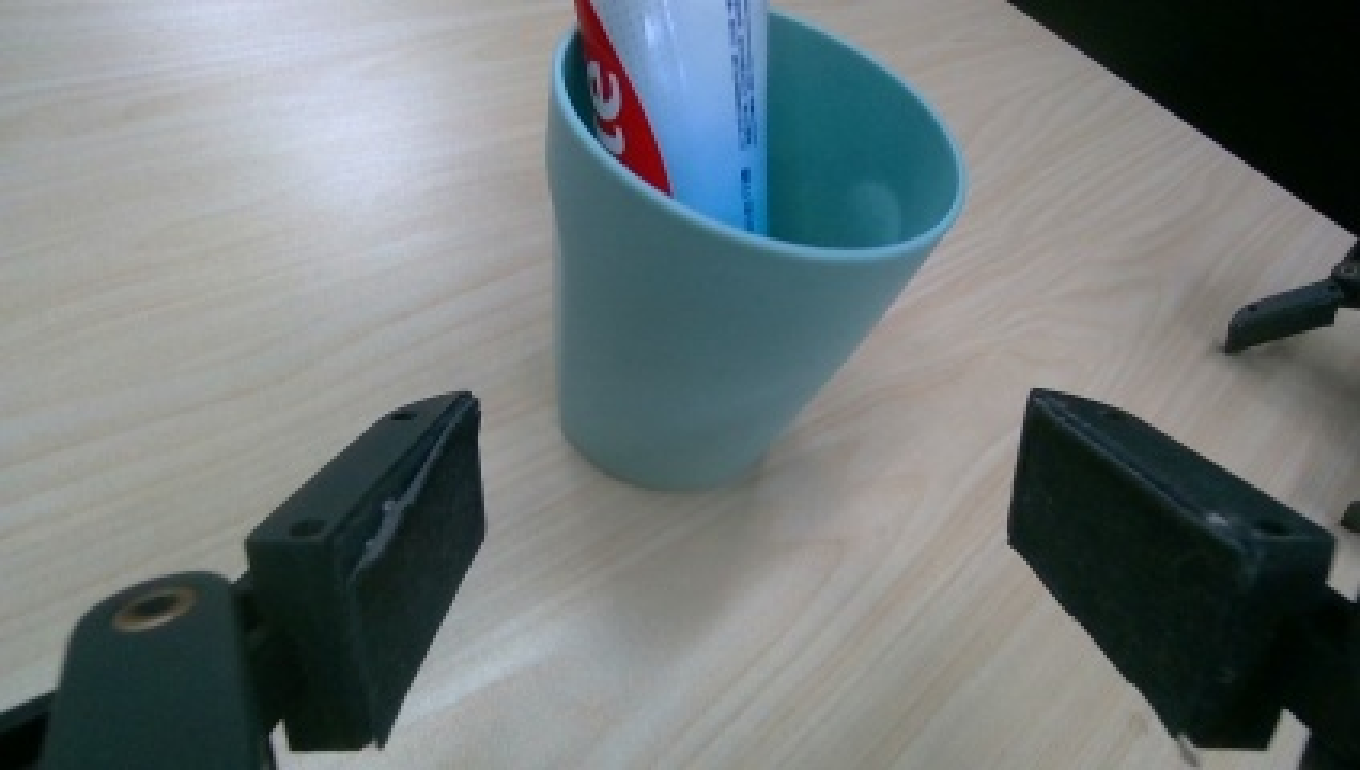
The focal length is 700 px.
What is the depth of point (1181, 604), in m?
0.07
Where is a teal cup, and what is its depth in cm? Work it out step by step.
Pixel: (716, 316)
Opposite edges: (557, 259), (939, 242)
Apparent span = sqrt((939 - 557)^2 + (259 - 242)^2) = 382 px
True span: about 7.5 cm
Depth = focal length * true span / apparent span = 700 * 7.5 / 382 = 13.7 cm
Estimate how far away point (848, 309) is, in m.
0.13
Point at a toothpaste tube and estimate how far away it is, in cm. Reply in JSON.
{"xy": [671, 49], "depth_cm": 13.3}
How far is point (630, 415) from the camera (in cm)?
16.8
